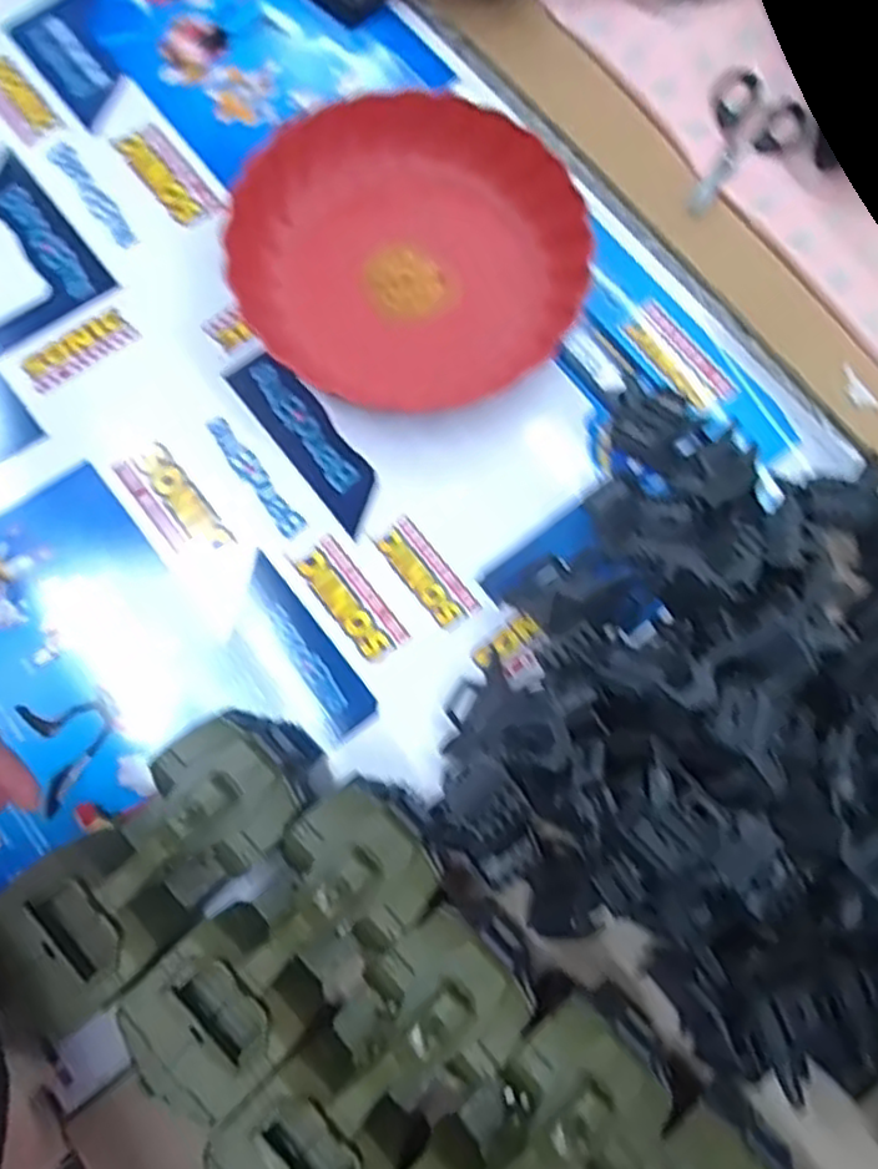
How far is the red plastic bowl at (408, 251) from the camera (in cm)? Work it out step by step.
Edges: (223, 247), (593, 247)
Real size across the line of sight ≈ 26.2 cm
Apparent size = 593 - 223 = 370 px
Focal length ≈ 810 px
Depth = focal length * real size / apparent size = 810 * 26.2 / 370 = 57.4 cm
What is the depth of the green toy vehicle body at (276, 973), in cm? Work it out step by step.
Edges: (417, 800), (147, 1087)
Real size across the line of sight ≈ 21.6 cm
Apparent size = sqrt((417 - 147)^2 + (1087 - 800)^2) = 394 px
Depth = focal length * real size / apparent size = 810 * 21.6 / 394 = 44.4 cm
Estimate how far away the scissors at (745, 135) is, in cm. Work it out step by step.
Edges: (734, 67), (705, 213)
Real size across the line of sight ≈ 11.4 cm
Apparent size = sqrt((734 - 705)^2 + (213 - 67)^2) = 149 px
Depth = focal length * real size / apparent size = 810 * 11.4 / 149 = 62.0 cm
